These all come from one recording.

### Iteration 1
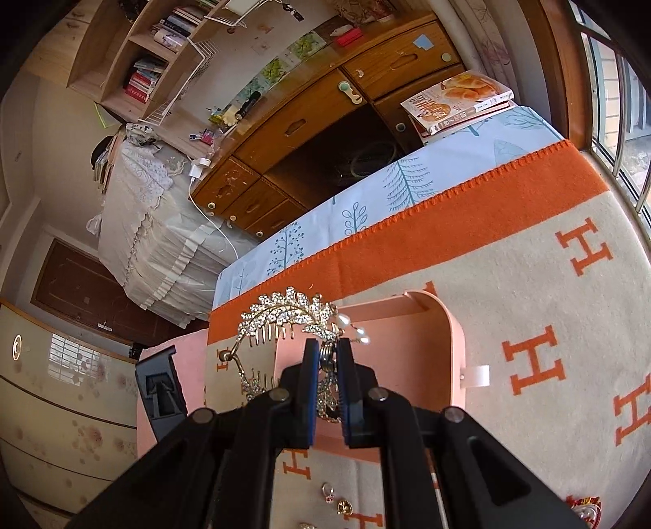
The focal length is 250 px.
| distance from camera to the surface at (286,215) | 1.09 m |
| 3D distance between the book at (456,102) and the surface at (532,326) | 0.50 m |

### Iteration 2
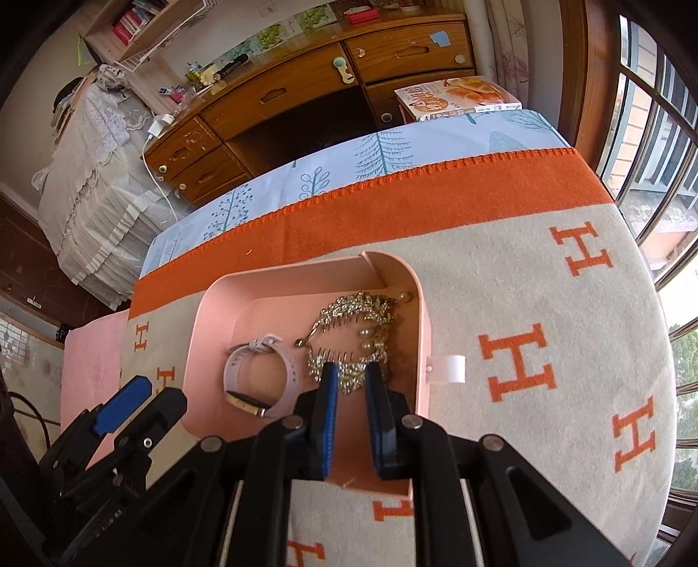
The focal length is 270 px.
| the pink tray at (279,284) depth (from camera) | 0.20 m |
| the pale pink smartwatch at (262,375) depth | 0.20 m |
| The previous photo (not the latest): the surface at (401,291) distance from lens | 0.23 m |

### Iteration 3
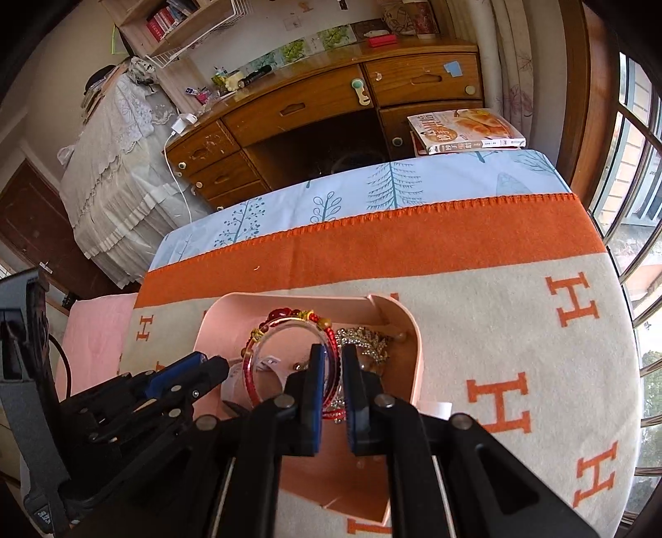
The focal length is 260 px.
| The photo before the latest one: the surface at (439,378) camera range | 0.13 m |
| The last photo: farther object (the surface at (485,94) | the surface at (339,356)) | the surface at (485,94) |
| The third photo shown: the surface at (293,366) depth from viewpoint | 0.19 m |
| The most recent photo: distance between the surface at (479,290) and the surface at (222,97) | 1.26 m |
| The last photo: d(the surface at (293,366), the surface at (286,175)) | 1.01 m |
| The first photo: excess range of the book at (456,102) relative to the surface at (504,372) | 0.24 m |
